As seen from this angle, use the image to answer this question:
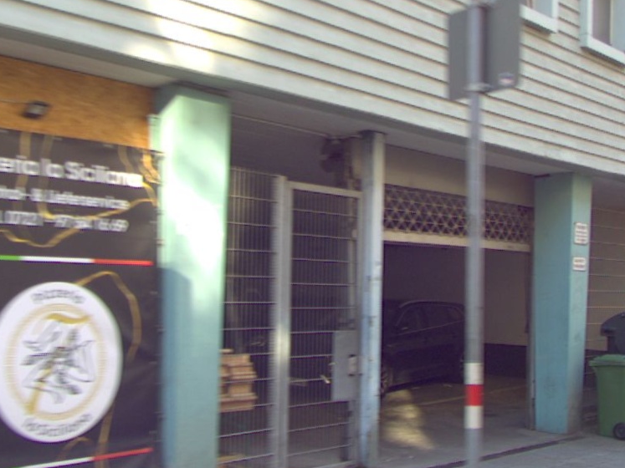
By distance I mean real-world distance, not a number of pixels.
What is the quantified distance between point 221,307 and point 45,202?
1858mm

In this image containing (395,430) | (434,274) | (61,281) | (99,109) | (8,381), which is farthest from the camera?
(434,274)

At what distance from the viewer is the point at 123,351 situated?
558 centimetres

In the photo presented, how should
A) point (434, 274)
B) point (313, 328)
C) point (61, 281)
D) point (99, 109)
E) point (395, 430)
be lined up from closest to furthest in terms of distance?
point (61, 281) → point (99, 109) → point (313, 328) → point (395, 430) → point (434, 274)

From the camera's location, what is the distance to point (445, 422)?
10568 millimetres

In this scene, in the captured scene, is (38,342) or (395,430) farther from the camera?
(395,430)

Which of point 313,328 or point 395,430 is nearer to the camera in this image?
point 313,328

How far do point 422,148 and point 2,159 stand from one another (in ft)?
15.9

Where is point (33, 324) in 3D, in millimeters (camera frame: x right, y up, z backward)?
(-1769, -548, -5099)

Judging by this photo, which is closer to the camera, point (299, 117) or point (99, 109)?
point (99, 109)

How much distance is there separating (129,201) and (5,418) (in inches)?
65.1

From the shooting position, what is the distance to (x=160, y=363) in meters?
5.91

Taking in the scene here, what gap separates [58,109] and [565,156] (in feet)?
19.5

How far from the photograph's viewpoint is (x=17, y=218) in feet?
16.5

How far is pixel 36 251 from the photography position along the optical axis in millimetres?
5086

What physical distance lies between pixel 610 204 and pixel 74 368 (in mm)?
11391

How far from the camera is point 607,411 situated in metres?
9.97

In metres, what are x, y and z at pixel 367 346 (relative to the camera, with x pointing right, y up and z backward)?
(0.49, -0.99, -7.62)

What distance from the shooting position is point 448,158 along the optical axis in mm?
9128

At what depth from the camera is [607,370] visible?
32.7 feet

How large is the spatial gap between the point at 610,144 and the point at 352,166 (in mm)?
3866

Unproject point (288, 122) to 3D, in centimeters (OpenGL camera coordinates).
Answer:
(-23, 94, -747)

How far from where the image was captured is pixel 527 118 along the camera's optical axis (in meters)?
8.91
